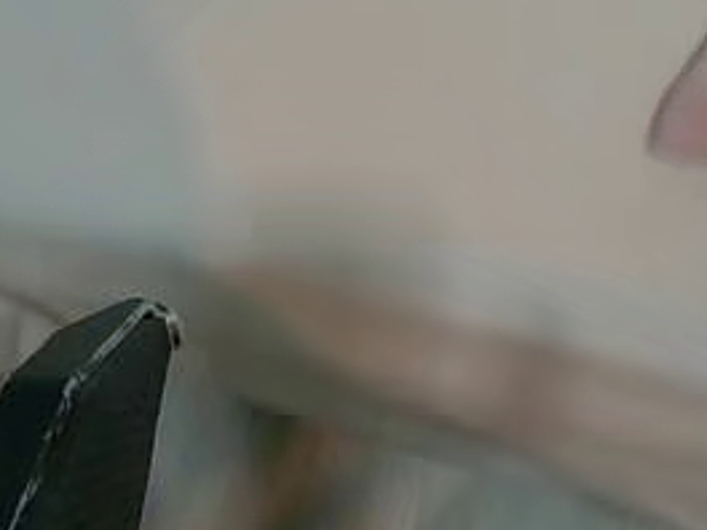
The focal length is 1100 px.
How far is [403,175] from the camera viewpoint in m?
0.24

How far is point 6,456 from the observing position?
82 mm

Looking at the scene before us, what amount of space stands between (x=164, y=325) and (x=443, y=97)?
136 mm

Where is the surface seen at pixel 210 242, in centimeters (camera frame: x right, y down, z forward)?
(-3.4, -0.6, 26.6)

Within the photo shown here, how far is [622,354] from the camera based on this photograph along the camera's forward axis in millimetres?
239

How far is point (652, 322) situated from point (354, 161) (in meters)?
0.07

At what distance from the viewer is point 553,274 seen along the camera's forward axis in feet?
0.77

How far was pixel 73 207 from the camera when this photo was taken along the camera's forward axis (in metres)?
0.27

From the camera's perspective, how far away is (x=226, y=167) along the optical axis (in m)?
0.26

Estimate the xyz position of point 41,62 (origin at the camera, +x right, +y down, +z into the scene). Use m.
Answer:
(-0.079, -0.052, 0.281)

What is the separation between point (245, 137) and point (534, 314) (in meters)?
0.08

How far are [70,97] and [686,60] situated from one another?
0.15 m

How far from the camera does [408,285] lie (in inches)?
9.88

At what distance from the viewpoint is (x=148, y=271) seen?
28.0 cm

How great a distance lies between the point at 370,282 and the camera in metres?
0.25

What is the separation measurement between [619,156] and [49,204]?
0.14m

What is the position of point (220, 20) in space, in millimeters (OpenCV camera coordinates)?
(-32, -59, 261)
